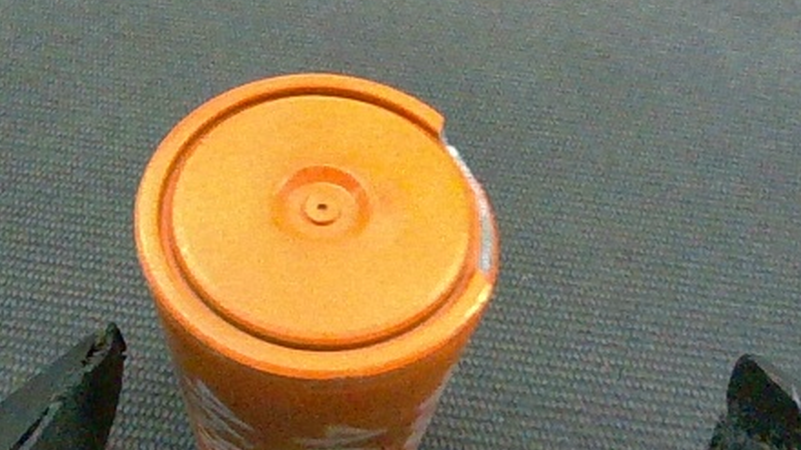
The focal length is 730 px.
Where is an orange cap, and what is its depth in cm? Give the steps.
Position in the image: (315, 234)
Edges: (170, 344), (493, 242)
Size in pixels = √((493 − 170)² + (344 − 242)²) = 339 px
Real size ≈ 4.1 cm
Distance from the camera = focal length × real size / size in pixels = 730 × 4.1 / 339 = 8.8 cm
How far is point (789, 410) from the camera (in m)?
0.08
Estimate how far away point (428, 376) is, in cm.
8.8
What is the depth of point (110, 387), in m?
0.10
